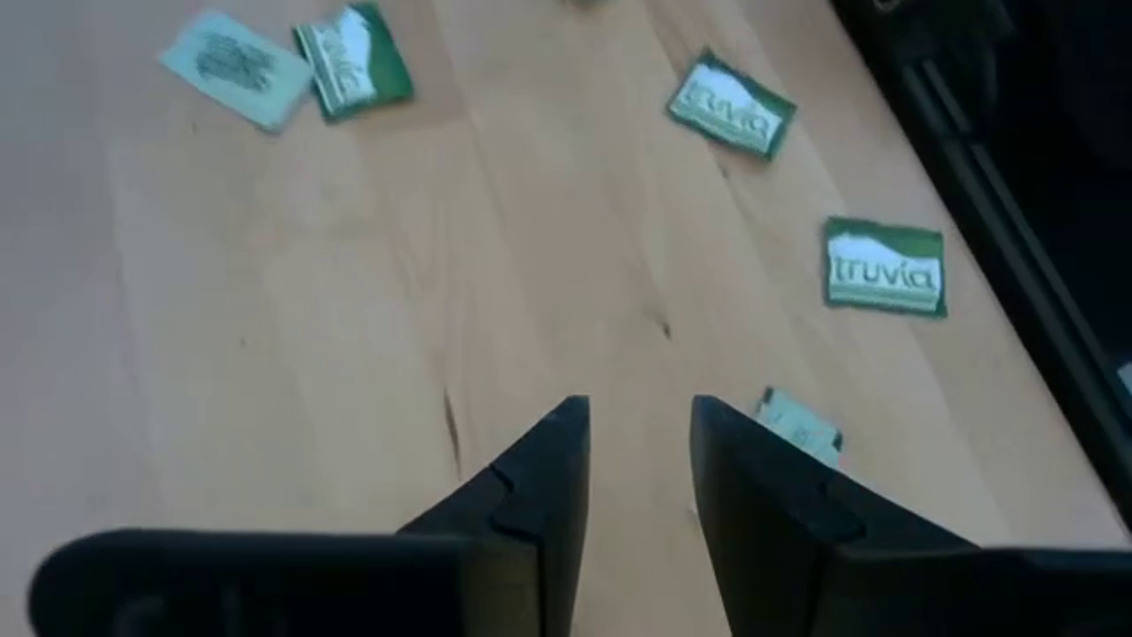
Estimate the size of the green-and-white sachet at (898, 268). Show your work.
Physical size: about 5.2 cm
Edge pixels: (824, 260), (944, 274)
Size in the image = sqrt((944 - 824)^2 + (274 - 260)^2) = 121 px
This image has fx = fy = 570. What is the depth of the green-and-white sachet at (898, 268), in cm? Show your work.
Distance = focal length * physical size / size in the image = 570 * 5.2 / 121 = 24.5 cm
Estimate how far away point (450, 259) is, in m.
0.224
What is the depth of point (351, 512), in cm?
19.5
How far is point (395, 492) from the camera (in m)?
0.198
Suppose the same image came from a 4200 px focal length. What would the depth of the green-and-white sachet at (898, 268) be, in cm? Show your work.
Distance = focal length * physical size / size in the image = 4200 * 5.2 / 121 = 180.5 cm
